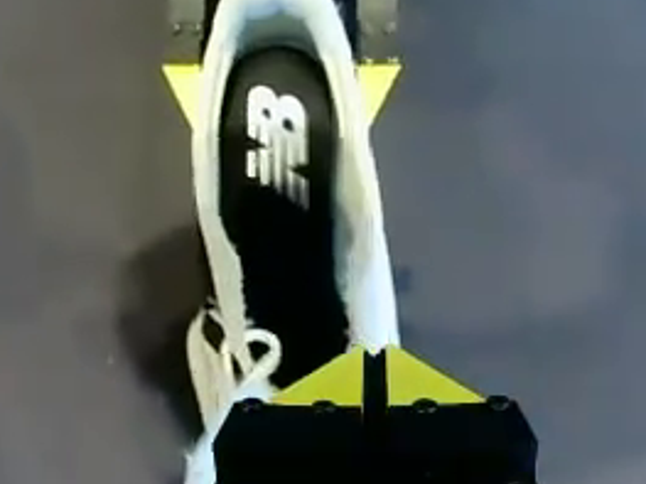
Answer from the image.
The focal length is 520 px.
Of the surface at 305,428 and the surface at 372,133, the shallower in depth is the surface at 305,428.
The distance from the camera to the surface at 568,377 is 303 millimetres.
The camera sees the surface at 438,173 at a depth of 298 millimetres.
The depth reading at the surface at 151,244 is 285 millimetres.
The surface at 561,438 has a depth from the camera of 302 millimetres.
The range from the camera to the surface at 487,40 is 302 millimetres.
